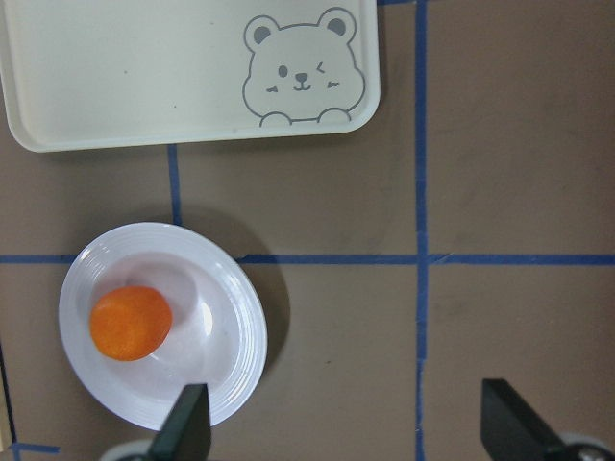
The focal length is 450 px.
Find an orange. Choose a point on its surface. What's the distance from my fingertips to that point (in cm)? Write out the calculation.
Where the fingertips would meet: pixel (342, 391), depth ≈ 16.0 cm
Orange: pixel (131, 319), depth ≈ 42.1 cm
Ahead = object depth − fingertip depth = 42.1 − 16.0 = 26.1 cm
Right of the fingertips ≈ -18.0 cm
Down from the fingertips ≈ 2.6 cm
Straight-line distance = √(ahead² + right² + down²) = √(26.1² + (-18.0)² + 2.6²) = 31.8 cm
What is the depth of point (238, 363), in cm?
45.7
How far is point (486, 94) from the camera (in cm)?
39.7
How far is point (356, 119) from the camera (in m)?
0.42
